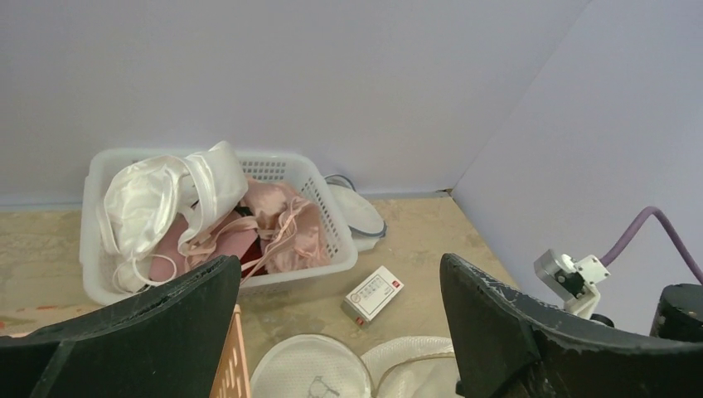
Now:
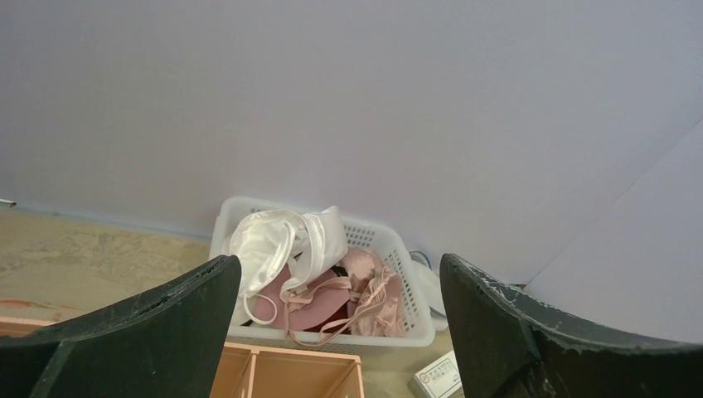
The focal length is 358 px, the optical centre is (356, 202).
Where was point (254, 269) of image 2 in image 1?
[140, 228]
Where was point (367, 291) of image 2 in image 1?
[278, 226]
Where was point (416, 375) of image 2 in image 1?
[347, 297]
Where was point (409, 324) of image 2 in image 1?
[332, 250]
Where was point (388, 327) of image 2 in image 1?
[310, 257]
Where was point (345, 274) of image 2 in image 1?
[249, 213]
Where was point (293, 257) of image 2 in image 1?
[189, 206]
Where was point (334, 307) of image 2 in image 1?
[241, 250]
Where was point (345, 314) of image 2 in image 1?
[258, 255]
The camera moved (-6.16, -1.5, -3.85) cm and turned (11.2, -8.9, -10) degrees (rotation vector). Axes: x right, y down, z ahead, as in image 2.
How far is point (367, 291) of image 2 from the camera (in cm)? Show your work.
Same point in image 1: (278, 226)
Lens distortion: small
Corrected for the turn = (278, 226) rotated by (-11.2, 8.9, 10) degrees = (324, 287)
Shift in x = 324 - 367 = -43 px
Pixels from centre = 324 - 356 = -32 px
Depth = (focal length × move right - pixels from centre × move ahead) / shift = (358 × (-6.16) - (-32) × (-3.85)) / (-43) = (-2205.28 - 123.2) / (-43) = -2328.48 / (-43) = 54.2 cm
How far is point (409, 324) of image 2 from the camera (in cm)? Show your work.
Same point in image 1: (332, 250)
Lens distortion: small
Corrected for the turn = (332, 250) rotated by (-11.2, 8.9, 10) degrees = (373, 324)
Shift in x = 373 - 409 = -36 px
Pixels from centre = 373 - 356 = 17 px
Depth = (focal length × move right - pixels from centre × move ahead) / shift = (358 × (-6.16) - 17 × (-3.85)) / (-36) = (-2205.28 - (-65.45)) / (-36) = -2139.83 / (-36) = 59.4 cm
